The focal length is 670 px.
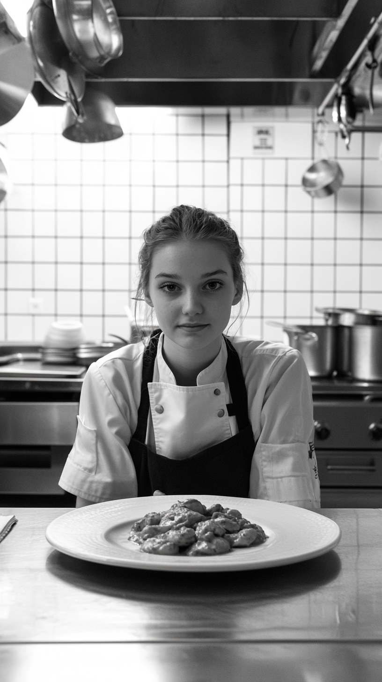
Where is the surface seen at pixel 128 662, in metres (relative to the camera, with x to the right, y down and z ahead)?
(-0.04, 0.23, 0.47)

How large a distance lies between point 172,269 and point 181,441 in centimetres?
30

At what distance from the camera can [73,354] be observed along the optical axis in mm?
2590

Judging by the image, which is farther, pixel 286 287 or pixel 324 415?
pixel 286 287

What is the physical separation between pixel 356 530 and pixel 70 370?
1.66 meters

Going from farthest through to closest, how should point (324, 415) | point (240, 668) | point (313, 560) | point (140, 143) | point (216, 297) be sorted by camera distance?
point (140, 143) → point (324, 415) → point (216, 297) → point (313, 560) → point (240, 668)

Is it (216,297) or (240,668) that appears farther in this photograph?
(216,297)

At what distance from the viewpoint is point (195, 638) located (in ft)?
1.65

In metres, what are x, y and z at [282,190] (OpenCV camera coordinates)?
(0.40, -0.66, 2.94)

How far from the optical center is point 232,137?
292cm

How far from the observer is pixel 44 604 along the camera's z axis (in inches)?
22.2

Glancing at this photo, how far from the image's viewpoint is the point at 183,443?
1.17 m

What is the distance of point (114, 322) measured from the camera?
3000 mm

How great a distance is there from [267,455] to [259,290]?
190 centimetres

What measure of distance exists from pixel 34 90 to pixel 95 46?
975mm

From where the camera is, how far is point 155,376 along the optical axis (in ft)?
4.04

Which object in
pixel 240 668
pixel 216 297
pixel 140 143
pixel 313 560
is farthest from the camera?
pixel 140 143

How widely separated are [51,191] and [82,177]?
0.15 metres

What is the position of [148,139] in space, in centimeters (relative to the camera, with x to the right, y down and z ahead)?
(-19, -89, 293)

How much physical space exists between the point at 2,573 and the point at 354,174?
2643 millimetres

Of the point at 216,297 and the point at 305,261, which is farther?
the point at 305,261

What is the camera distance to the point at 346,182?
294cm

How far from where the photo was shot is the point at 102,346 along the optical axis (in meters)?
2.60
